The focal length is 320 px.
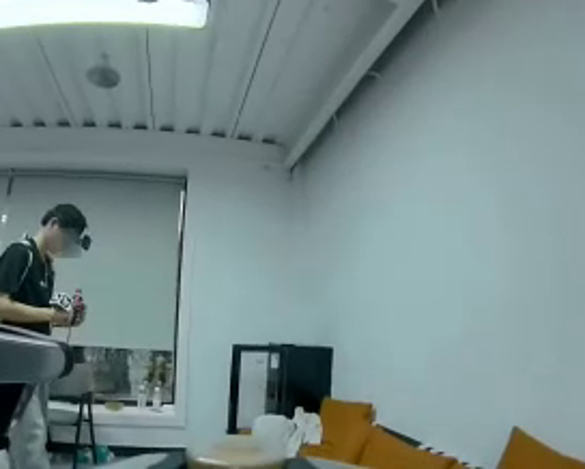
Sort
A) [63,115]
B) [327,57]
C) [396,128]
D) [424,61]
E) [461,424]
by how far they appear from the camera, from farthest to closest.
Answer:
[63,115] → [327,57] → [396,128] → [424,61] → [461,424]

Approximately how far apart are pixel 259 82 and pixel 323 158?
854 millimetres

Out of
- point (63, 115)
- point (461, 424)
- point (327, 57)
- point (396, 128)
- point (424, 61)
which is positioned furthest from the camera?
point (63, 115)

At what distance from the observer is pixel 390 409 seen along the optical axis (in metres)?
1.643

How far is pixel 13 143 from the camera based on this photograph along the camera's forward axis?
2568mm

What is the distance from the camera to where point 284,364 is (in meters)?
2.215

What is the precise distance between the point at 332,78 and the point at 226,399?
290.4 centimetres

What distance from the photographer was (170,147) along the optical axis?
10.357ft

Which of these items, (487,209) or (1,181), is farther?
(1,181)

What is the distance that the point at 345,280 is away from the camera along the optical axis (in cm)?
237.5

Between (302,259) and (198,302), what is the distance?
1081 mm

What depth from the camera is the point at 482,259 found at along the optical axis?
1323mm

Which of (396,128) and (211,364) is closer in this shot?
(396,128)

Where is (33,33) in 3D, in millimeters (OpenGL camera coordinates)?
(-1673, 1500, -1678)

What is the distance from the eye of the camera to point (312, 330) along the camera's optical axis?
107.52 inches

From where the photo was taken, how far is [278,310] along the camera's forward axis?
3.097 metres

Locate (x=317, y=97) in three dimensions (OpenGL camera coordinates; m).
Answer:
(0.230, 1.168, -2.781)

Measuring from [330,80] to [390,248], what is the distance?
1439 mm

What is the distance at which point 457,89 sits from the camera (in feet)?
5.110

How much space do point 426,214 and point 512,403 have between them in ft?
3.220

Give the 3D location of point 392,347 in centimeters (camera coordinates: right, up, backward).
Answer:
(58.2, -61.7, -175.4)

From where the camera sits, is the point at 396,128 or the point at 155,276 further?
the point at 155,276

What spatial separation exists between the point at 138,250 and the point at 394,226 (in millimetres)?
2406
